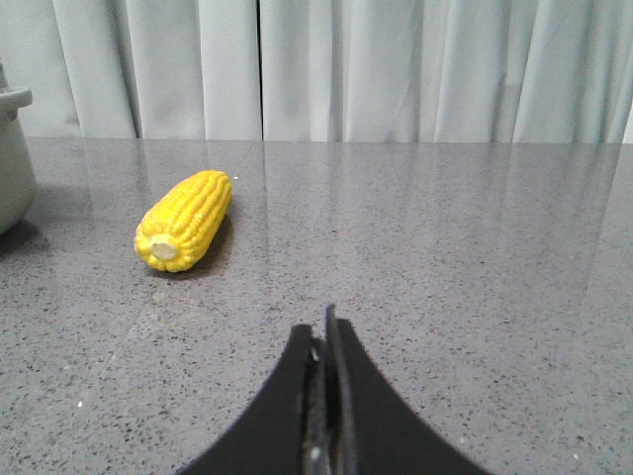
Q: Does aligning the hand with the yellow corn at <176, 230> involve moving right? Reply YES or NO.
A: NO
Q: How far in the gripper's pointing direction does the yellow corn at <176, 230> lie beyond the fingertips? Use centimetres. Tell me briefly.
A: 21.7 cm forward.
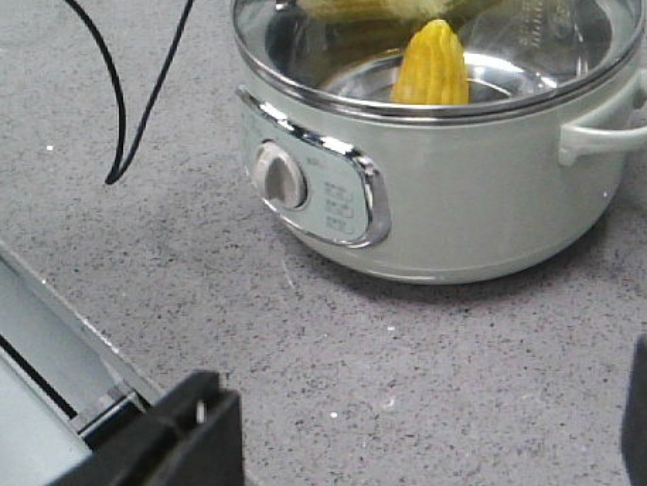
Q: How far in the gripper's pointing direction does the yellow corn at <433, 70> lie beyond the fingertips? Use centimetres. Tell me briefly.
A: 34.4 cm forward.
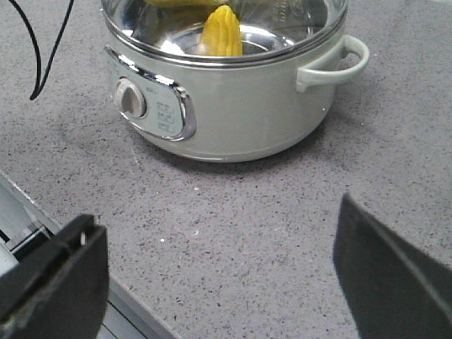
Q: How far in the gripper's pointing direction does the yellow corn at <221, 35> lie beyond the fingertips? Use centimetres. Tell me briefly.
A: 34.2 cm forward.
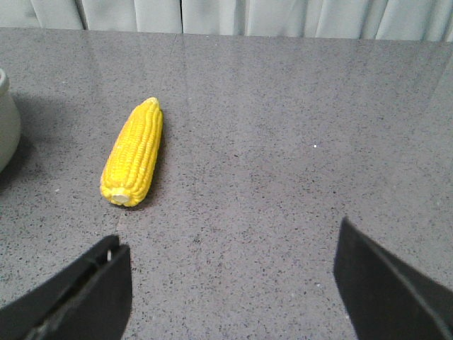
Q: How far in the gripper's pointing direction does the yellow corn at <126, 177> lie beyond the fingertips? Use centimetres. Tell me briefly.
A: 22.9 cm forward.
